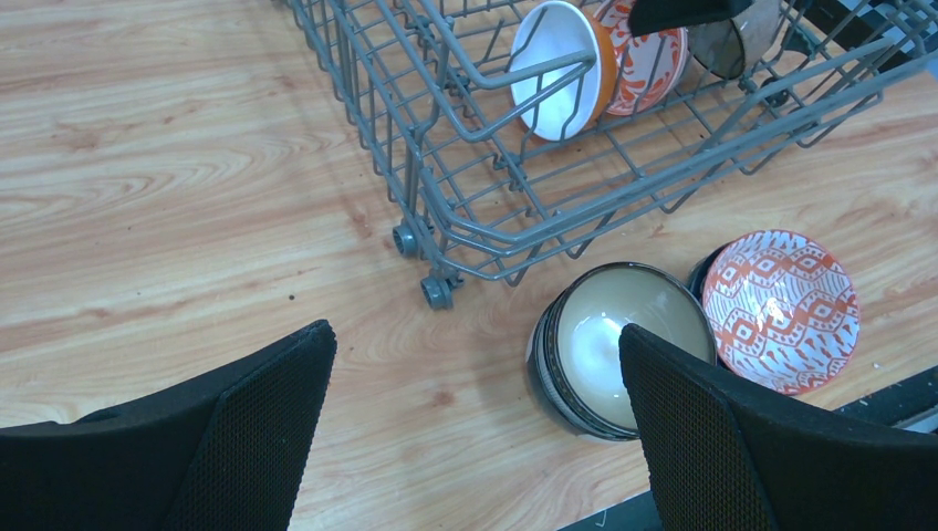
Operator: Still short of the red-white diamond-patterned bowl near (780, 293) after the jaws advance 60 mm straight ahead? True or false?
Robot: True.
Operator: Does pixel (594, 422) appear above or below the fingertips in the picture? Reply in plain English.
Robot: Pixel (594, 422) appears below the fingertips in the picture.
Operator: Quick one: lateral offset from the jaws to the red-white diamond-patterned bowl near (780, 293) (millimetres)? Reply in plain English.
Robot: Seen from the wrist camera, the red-white diamond-patterned bowl near (780, 293) is offset from the fingertips by 240 mm to the right.
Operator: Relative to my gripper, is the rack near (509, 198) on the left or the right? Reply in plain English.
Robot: The rack near (509, 198) is positioned to the gripper's right.
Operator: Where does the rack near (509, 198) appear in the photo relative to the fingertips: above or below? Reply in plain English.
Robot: In the photo, the rack near (509, 198) is above the fingertips.
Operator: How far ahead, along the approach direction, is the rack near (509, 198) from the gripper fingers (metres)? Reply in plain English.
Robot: Projected onto the approach axis, the distance from the fingertips to the rack near (509, 198) comes to 0.264 m.
